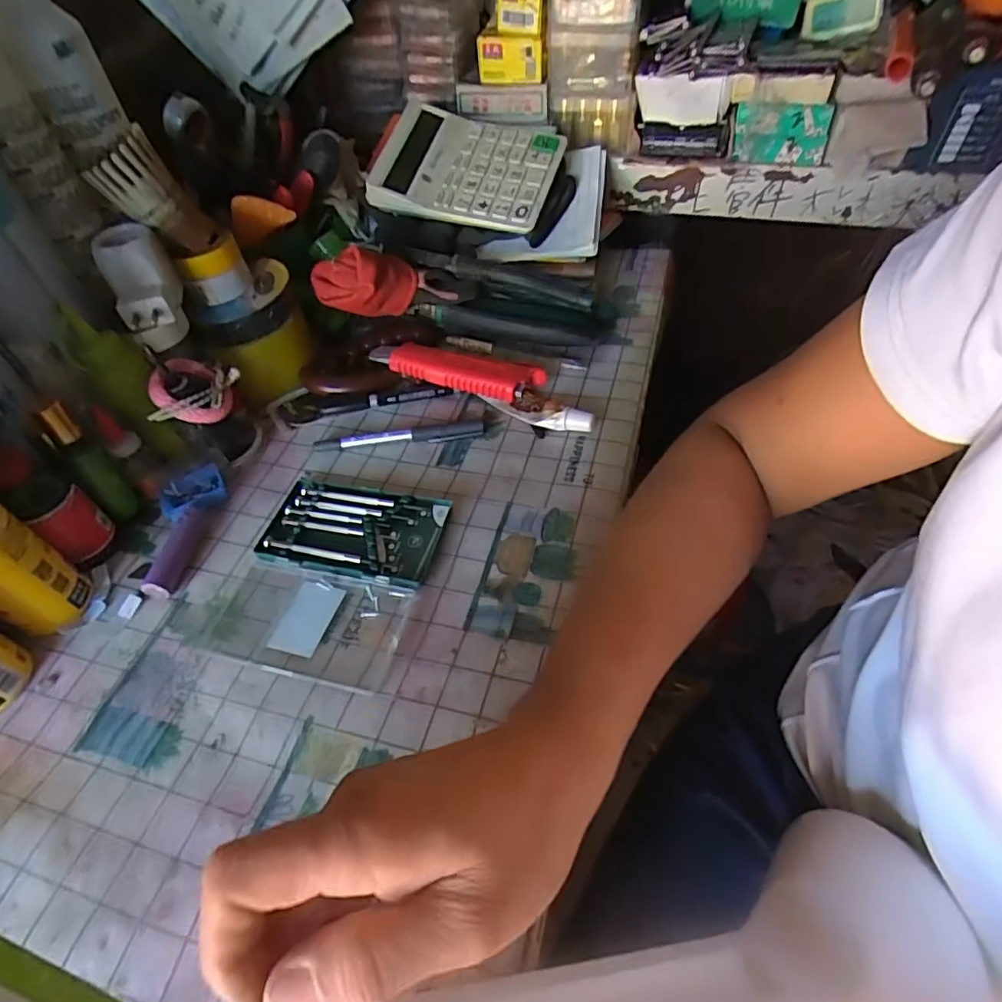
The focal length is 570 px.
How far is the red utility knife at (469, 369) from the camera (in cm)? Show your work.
Edges: (371, 352), (543, 387)
True size across the view: about 14.8 cm
Size in pixels = sqrt((543 - 371)^2 + (387 - 352)^2) = 176 px
Depth = focal length * true size / size in pixels = 570 * 14.8 / 176 = 47.9 cm
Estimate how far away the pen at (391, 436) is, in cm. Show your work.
Edges: (314, 446), (489, 427)
True size across the view: about 14.0 cm
Size in pixels = sqrt((489 - 314)^2 + (446 - 427)^2) = 176 px
Depth = focal length * true size / size in pixels = 570 * 14.0 / 176 = 45.3 cm
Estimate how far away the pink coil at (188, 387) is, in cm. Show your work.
Edges: (148, 379), (238, 379)
True size across the view: about 6.5 cm
Size in pixels = 238 - 148 = 90 px
Depth = focal length * true size / size in pixels = 570 * 6.5 / 90 = 41.2 cm
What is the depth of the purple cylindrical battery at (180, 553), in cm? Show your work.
Edges: (203, 509), (151, 598)
True size across the view: about 7.1 cm
Size in pixels = sqrt((203 - 151)^2 + (598 - 509)^2) = 103 px
Depth = focal length * true size / size in pixels = 570 * 7.1 / 103 = 39.3 cm
